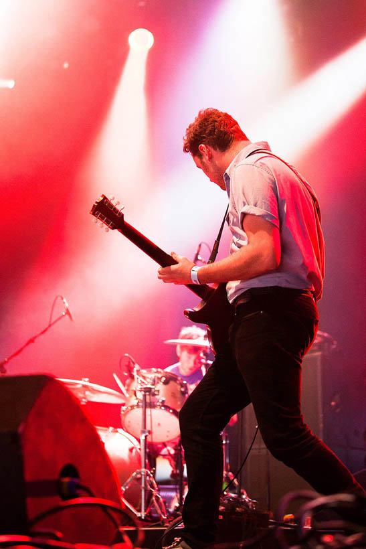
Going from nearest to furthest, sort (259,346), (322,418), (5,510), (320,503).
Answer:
(320,503)
(5,510)
(259,346)
(322,418)

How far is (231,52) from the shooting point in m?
7.46

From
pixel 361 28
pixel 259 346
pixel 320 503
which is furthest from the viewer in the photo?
pixel 361 28

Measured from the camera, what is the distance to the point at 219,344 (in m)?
2.68

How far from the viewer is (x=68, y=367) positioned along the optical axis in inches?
311

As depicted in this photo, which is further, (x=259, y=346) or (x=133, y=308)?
(x=133, y=308)

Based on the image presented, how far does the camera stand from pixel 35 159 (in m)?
7.52

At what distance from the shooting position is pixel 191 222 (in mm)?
8211

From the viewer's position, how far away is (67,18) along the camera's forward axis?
691cm

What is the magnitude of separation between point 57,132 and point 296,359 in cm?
612

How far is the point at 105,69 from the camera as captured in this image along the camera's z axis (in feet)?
24.4

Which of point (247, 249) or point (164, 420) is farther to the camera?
point (164, 420)

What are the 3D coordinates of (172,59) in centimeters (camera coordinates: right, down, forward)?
(-14, -304, 752)

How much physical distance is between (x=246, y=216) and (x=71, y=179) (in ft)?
19.1

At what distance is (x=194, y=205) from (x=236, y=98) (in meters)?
1.67

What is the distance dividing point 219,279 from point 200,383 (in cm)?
59

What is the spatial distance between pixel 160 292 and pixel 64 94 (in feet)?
10.5

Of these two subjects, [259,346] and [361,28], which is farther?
[361,28]

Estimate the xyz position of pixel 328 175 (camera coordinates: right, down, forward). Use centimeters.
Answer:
(203, -137, 737)

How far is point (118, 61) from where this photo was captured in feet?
24.4

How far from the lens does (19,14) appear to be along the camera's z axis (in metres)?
6.79

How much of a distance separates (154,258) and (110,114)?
5.32 meters

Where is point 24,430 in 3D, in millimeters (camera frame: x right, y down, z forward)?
(-470, 463, 1571)
